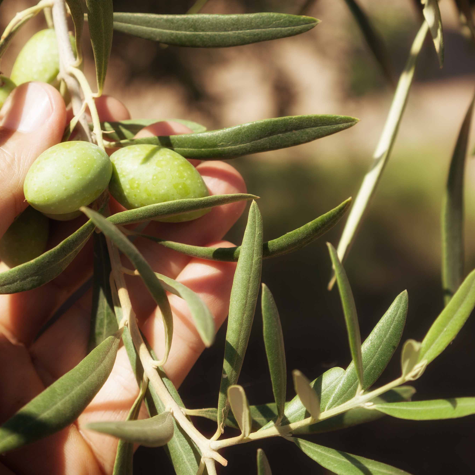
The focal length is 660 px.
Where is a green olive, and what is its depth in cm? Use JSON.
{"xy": [155, 179], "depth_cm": 15.3}
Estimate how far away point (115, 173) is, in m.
0.158
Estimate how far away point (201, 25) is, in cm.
16.2
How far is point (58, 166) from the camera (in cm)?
14.5
